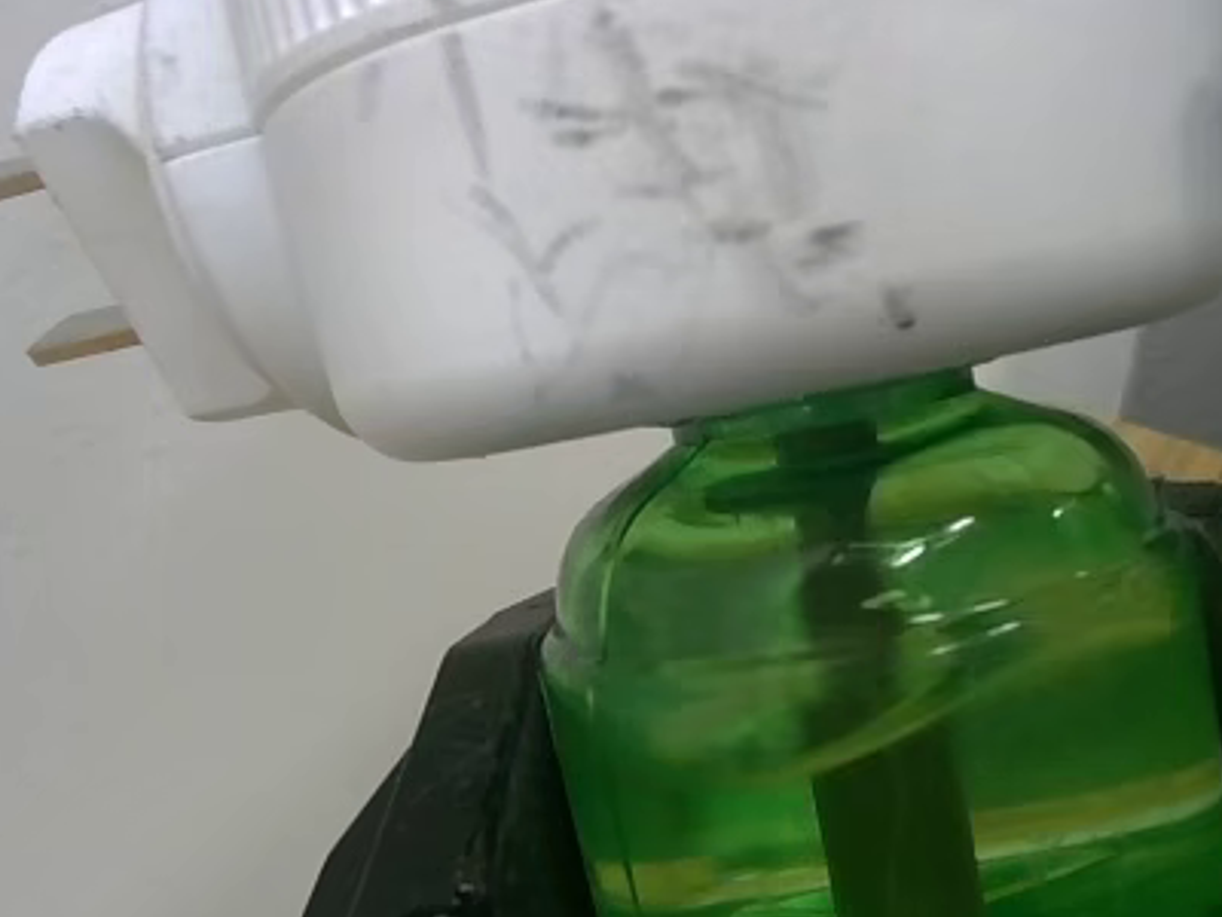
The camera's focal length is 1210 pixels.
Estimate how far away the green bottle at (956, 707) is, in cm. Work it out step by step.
Physical span ≈ 4.1 cm
Opposite edges: (562, 773), (1211, 666)
Span in pixels = √((1211 - 562)² + (773 - 666)²) = 658 px
Depth = focal length · physical span / span in pixels = 1210 · 4.1 / 658 = 7.5 cm
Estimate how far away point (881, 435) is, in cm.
7.2
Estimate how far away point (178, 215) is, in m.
0.067
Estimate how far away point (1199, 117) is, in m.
0.061
